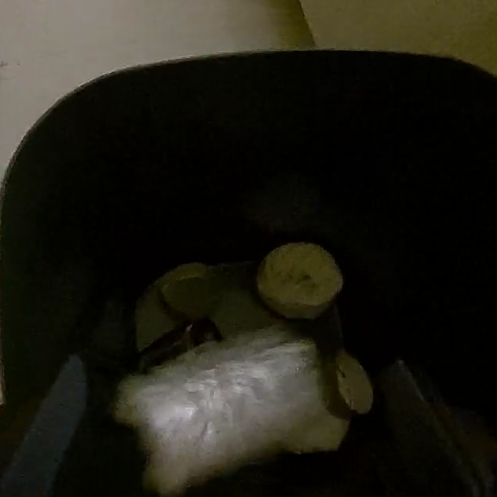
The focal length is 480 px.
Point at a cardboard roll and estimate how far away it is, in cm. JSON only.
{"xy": [301, 277], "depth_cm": 38.4}
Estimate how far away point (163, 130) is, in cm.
19.0
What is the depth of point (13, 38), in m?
0.47
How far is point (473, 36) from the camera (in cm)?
19.4
